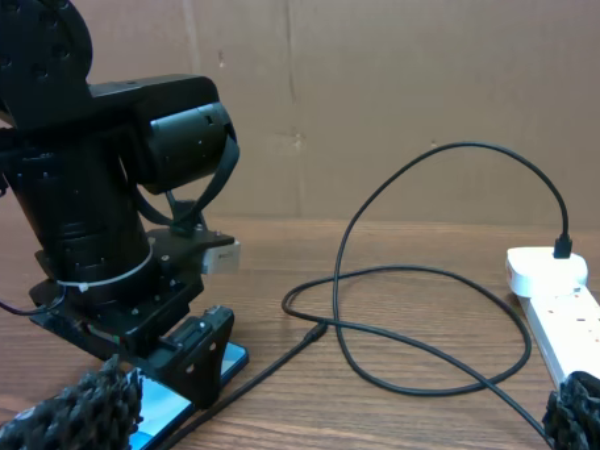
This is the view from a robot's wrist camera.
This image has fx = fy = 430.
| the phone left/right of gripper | Left |
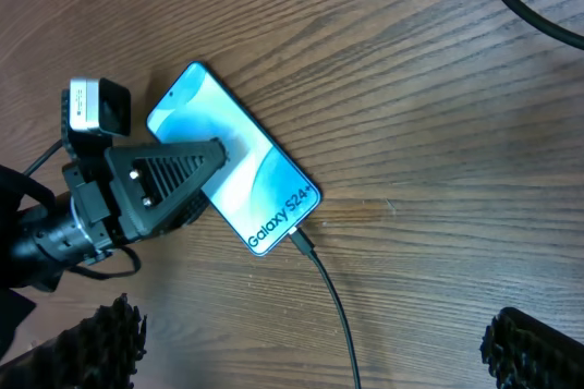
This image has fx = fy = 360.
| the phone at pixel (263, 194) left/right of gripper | Left |
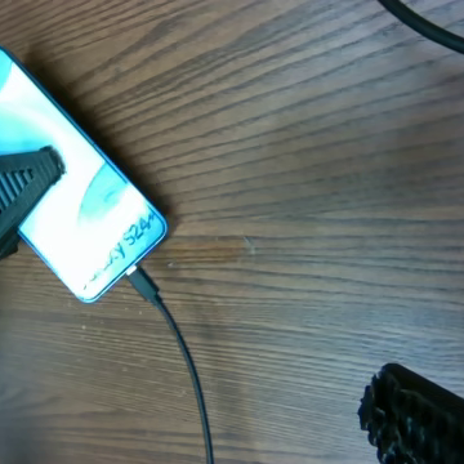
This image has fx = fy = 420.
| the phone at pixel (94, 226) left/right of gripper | Left |
